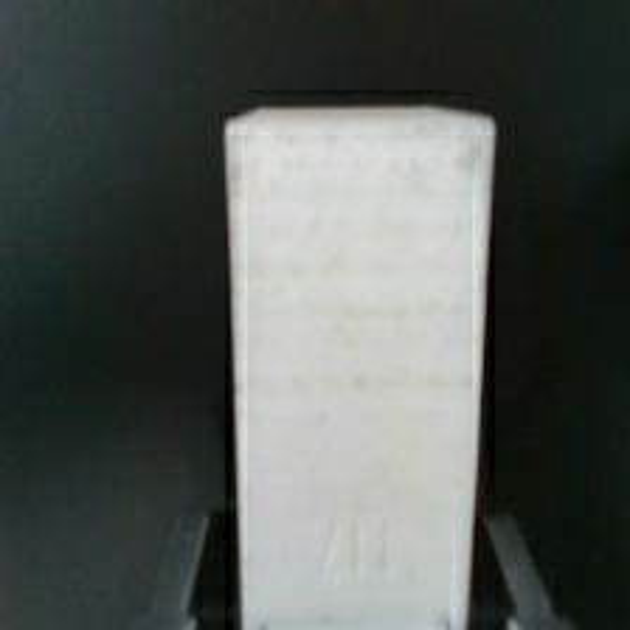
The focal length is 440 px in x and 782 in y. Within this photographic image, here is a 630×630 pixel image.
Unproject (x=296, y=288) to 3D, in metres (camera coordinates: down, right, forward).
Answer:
(-0.001, -0.002, 0.048)

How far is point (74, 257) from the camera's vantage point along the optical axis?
3.32 inches

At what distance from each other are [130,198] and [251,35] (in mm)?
28

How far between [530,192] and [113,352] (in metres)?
0.084

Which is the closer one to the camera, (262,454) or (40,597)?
(262,454)

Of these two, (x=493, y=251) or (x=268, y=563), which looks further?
(x=493, y=251)

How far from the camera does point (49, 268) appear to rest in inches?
3.32

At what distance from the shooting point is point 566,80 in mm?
86

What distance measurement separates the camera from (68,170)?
0.268 feet

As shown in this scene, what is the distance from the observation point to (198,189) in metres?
0.084

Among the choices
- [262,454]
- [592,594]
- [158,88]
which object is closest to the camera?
[262,454]

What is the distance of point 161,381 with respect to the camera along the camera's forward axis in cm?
9.0

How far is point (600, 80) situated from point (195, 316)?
0.273ft

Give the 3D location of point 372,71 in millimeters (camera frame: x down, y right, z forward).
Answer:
(-25, 10, 83)

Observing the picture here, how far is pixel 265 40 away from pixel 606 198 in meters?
0.070

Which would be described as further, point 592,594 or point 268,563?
point 592,594

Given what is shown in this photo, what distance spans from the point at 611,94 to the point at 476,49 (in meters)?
0.028

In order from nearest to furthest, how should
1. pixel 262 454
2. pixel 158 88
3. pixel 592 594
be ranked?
1. pixel 262 454
2. pixel 158 88
3. pixel 592 594

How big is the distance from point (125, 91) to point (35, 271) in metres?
0.026

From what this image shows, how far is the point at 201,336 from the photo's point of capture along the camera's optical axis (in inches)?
3.49

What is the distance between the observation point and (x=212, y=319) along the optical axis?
8.8 centimetres

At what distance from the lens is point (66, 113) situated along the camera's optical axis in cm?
8.0

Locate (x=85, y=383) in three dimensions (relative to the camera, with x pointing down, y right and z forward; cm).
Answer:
(0.8, -4.6, 8.8)
